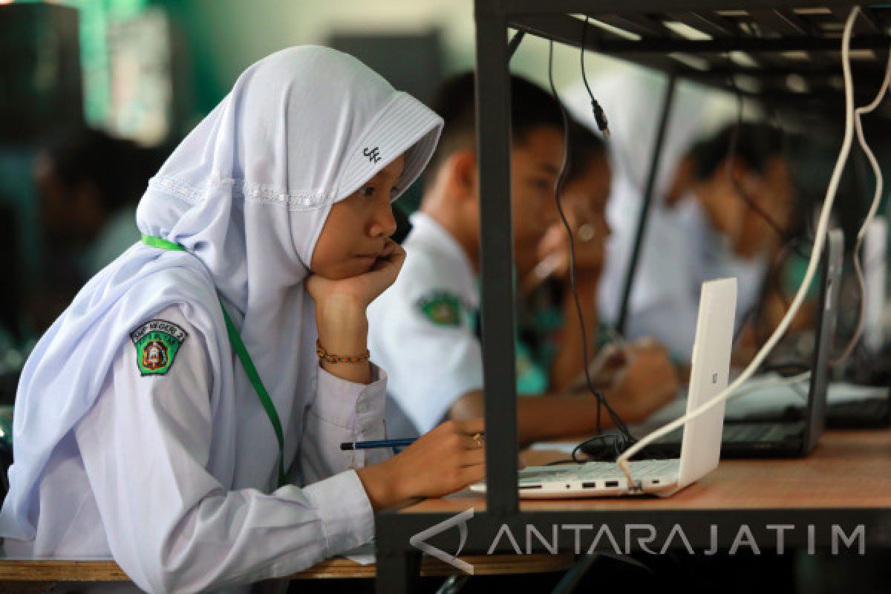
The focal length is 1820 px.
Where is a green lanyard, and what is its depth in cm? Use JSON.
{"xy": [242, 358], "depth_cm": 187.0}
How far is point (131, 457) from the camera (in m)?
1.724
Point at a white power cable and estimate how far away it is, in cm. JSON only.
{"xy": [797, 295], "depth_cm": 150.3}
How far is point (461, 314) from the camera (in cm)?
259.8
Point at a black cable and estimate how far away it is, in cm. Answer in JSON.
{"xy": [573, 268], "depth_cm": 197.0}
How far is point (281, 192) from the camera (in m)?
1.889
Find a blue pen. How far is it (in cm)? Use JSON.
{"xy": [378, 443], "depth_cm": 191.1}
